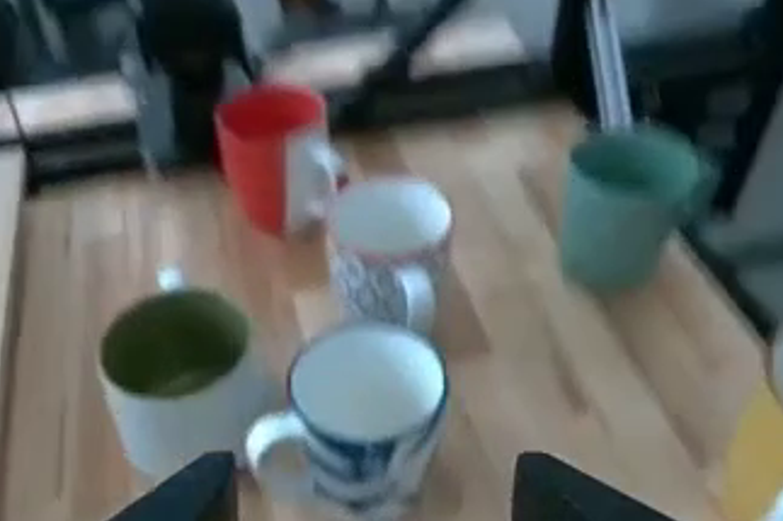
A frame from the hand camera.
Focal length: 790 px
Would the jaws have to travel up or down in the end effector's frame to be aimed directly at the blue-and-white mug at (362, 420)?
Move the gripper down.
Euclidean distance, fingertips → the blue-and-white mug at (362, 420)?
Around 0.315 m, I'd say.
